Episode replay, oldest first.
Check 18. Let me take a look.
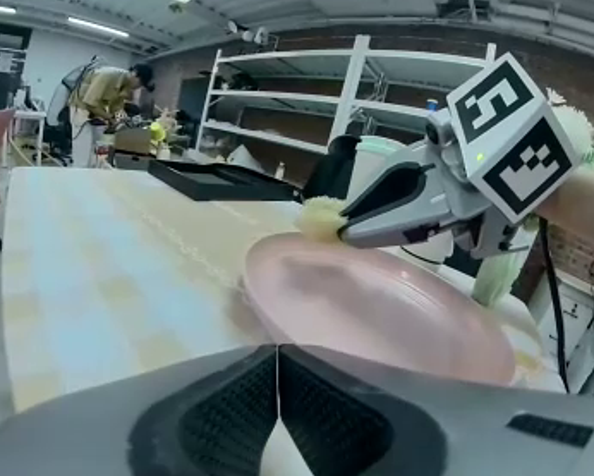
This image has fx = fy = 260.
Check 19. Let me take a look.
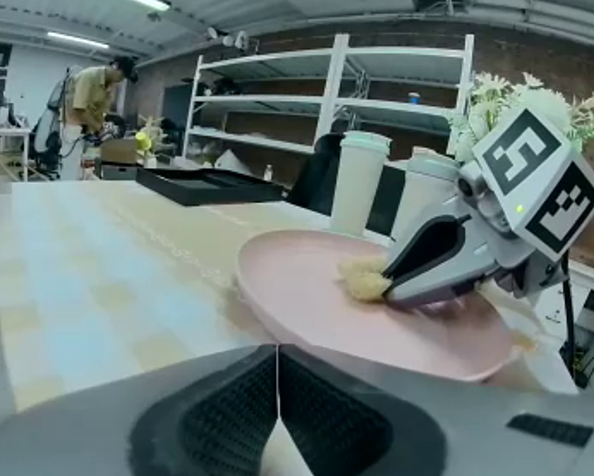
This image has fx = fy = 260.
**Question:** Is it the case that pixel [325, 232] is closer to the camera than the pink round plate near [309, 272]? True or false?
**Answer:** False.

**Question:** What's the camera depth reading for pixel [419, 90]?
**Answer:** Around 2.028 m.

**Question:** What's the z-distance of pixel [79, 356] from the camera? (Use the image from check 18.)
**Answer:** Around 0.109 m.

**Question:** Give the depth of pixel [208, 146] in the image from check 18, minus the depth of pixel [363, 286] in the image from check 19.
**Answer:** 2.791 m.

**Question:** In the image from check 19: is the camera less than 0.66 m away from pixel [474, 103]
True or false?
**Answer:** True.

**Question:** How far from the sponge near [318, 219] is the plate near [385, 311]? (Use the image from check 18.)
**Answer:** Around 0.118 m.

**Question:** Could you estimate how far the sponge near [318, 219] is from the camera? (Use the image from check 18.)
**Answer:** Around 0.245 m.

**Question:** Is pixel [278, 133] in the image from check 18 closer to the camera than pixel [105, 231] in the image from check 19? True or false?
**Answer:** False.

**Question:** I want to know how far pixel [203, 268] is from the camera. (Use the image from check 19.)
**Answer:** Around 0.250 m.

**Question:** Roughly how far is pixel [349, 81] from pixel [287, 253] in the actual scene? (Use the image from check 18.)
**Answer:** Around 2.067 m.

